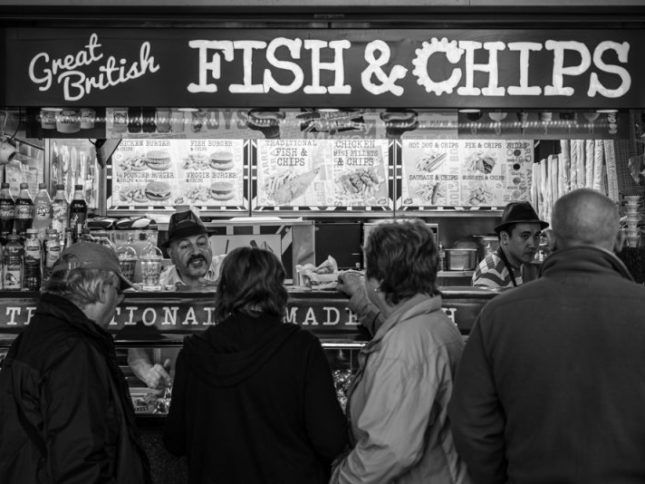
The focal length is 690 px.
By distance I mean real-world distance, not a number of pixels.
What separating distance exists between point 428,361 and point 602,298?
68 centimetres

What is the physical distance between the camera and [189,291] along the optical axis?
420cm

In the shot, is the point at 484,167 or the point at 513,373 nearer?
the point at 513,373

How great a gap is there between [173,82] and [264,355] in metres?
2.28

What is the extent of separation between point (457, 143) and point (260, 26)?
162 inches

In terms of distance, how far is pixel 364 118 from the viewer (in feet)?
14.7

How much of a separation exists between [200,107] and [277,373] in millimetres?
2195

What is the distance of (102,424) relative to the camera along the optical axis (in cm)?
258

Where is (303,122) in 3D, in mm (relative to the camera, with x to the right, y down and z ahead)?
(-123, -788, 4569)

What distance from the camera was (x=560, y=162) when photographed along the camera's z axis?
6899 millimetres

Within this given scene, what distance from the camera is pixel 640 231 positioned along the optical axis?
439 cm

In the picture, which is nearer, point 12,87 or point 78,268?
point 78,268

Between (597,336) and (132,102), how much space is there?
3148 mm

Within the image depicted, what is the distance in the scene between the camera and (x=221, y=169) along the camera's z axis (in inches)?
306

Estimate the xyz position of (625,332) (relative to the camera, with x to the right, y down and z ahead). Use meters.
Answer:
(0.98, 0.29, 2.22)

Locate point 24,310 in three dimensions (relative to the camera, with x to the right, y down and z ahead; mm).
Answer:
(-1787, 410, 4166)

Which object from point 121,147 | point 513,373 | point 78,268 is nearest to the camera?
point 513,373

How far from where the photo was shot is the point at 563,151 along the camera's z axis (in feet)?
22.4

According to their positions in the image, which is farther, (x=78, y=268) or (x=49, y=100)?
(x=49, y=100)

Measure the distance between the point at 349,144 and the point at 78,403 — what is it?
565 centimetres

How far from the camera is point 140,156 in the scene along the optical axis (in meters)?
7.77

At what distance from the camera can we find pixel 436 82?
4226 mm

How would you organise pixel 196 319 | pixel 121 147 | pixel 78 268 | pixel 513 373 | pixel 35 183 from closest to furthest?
1. pixel 513 373
2. pixel 78 268
3. pixel 196 319
4. pixel 35 183
5. pixel 121 147
